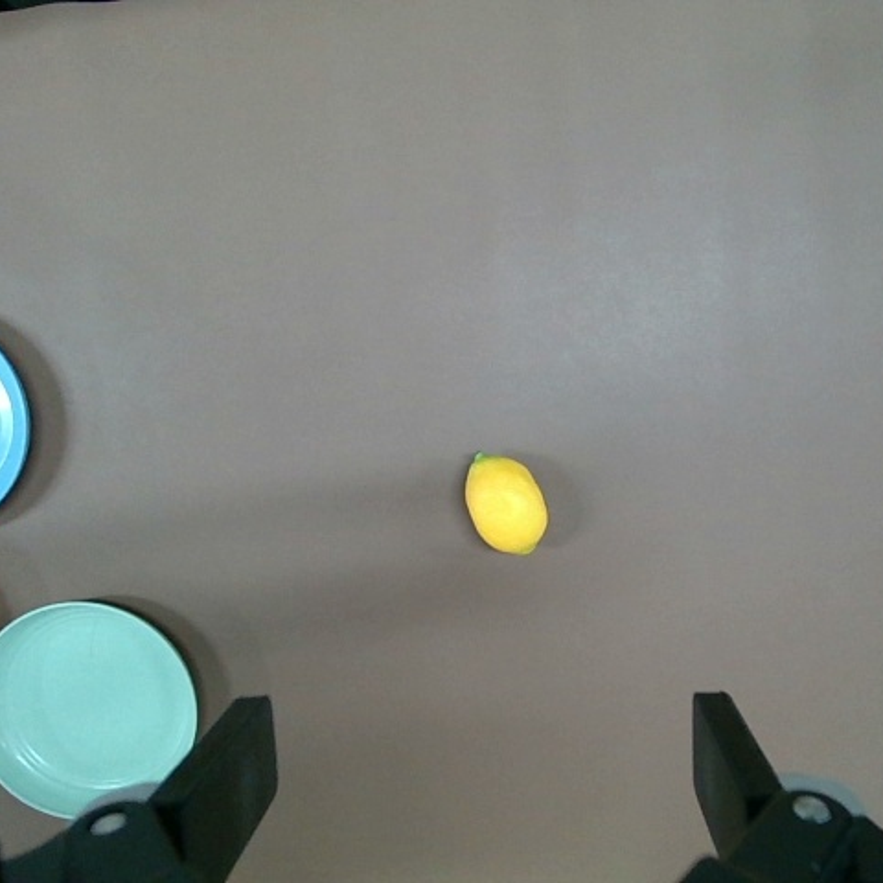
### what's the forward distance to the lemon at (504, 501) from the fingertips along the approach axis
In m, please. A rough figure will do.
About 0.41 metres.

